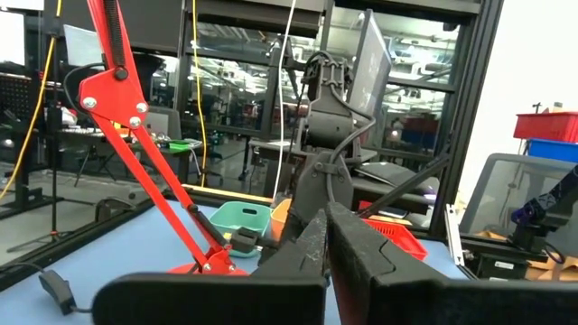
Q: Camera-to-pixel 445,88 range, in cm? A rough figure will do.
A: From the viewpoint of this photo, pixel 445,88 is 308 cm away.
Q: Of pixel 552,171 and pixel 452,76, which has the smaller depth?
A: Weighing pixel 552,171 against pixel 452,76 for camera distance, the nearer is pixel 552,171.
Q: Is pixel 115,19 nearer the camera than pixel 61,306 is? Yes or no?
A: Yes.
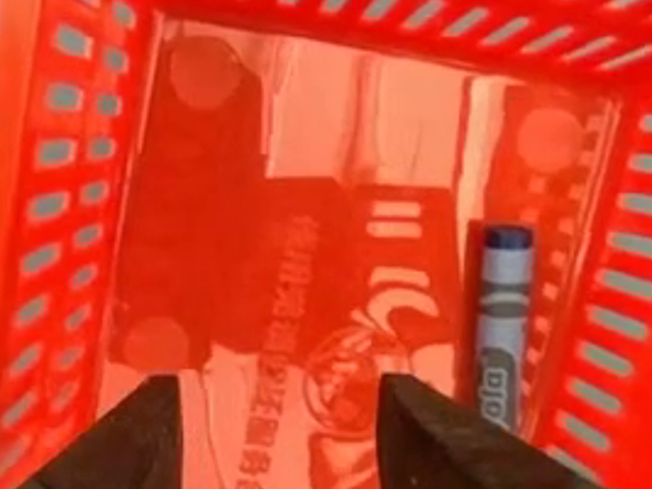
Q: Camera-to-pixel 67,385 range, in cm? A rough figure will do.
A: From the viewpoint of this photo, pixel 67,385 is 12 cm away.
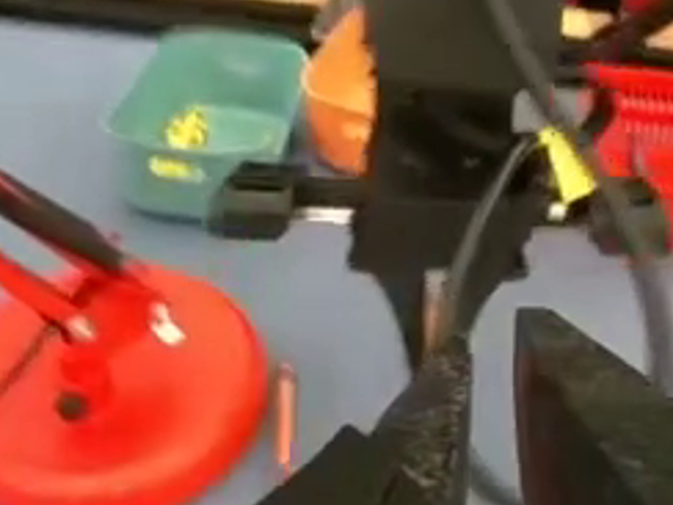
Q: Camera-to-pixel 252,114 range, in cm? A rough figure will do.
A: From the viewpoint of this photo, pixel 252,114 is 65 cm away.
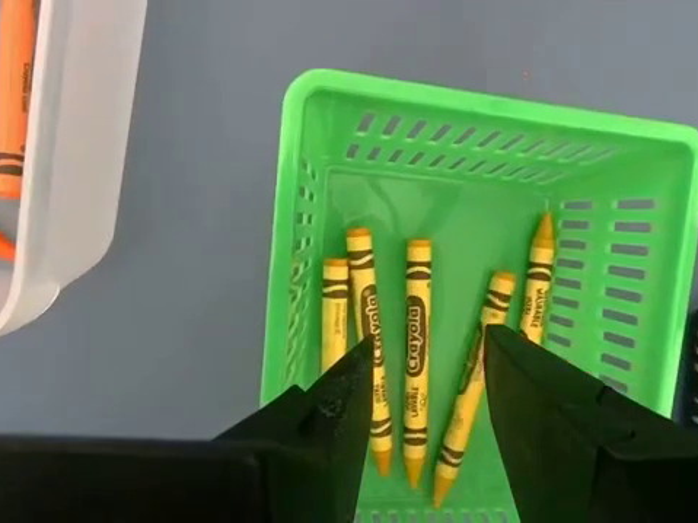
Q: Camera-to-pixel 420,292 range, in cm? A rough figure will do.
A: From the viewpoint of this photo, pixel 420,292 is 17 cm away.
